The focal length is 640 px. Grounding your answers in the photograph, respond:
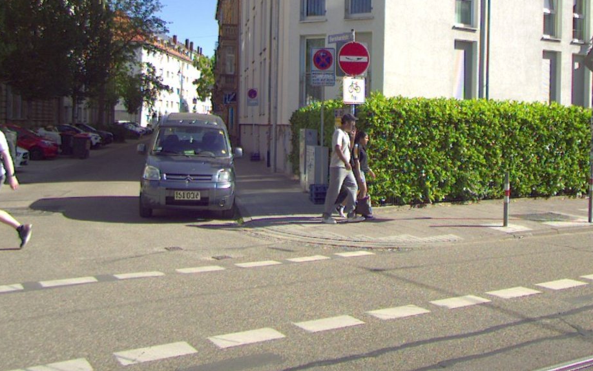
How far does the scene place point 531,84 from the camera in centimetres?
2214

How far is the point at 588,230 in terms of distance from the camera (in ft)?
32.6

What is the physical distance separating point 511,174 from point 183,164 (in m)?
6.96

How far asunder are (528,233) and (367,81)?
10.0m

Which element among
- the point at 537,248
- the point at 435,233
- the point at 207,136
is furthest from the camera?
the point at 207,136

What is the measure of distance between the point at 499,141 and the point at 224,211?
19.4ft

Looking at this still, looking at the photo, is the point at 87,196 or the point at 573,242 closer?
the point at 573,242

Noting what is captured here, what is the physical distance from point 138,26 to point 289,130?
116 feet

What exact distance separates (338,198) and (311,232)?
162cm

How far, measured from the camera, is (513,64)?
21.6m

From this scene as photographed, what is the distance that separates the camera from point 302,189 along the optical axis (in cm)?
1444

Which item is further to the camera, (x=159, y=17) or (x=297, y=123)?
(x=159, y=17)

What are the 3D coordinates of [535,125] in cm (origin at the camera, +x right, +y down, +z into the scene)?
(514, -124, 1359)

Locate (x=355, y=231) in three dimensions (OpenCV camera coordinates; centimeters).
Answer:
(86, 63, 931)

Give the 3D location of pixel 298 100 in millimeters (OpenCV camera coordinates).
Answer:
(79, -2610, 20068)

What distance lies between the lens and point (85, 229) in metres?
9.26

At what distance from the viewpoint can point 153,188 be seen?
1041 cm

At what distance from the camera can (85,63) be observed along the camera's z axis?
127 feet

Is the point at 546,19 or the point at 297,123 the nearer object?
the point at 297,123

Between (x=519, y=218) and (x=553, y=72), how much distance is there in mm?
14170

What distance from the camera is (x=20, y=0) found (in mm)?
27680

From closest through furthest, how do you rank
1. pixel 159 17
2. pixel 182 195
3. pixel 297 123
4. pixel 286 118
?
pixel 182 195
pixel 297 123
pixel 286 118
pixel 159 17

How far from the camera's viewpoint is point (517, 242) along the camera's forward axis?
867 cm
